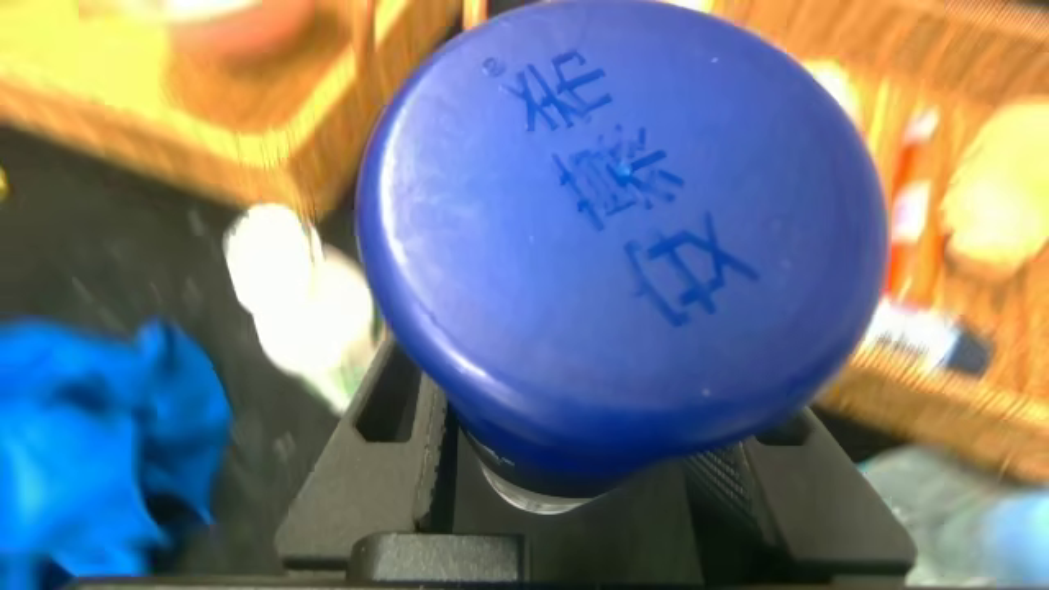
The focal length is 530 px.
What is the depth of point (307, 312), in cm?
20.3
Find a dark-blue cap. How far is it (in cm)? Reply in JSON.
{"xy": [620, 207], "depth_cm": 6.1}
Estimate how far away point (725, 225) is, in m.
0.061
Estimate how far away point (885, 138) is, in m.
0.397
